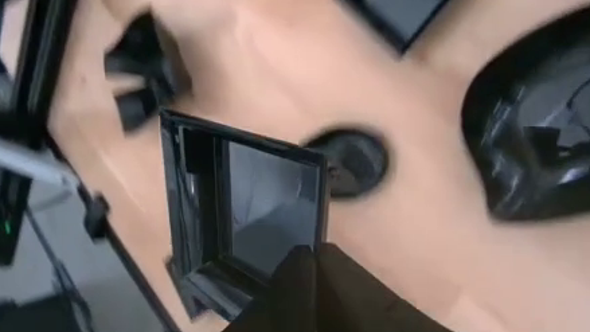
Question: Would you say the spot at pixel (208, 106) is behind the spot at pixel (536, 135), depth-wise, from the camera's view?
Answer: Yes.

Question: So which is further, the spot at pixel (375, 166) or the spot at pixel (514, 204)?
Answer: The spot at pixel (375, 166).

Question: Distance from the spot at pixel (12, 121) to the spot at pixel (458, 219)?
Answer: ~540 millimetres.

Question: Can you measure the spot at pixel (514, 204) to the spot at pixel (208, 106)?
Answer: ~250 millimetres.

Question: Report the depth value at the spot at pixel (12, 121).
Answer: ~535 millimetres.

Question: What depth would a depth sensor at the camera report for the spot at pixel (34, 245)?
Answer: ~2551 millimetres.

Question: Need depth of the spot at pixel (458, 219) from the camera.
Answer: ~253 millimetres.

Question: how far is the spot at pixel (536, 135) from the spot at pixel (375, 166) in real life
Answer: ~95 millimetres.

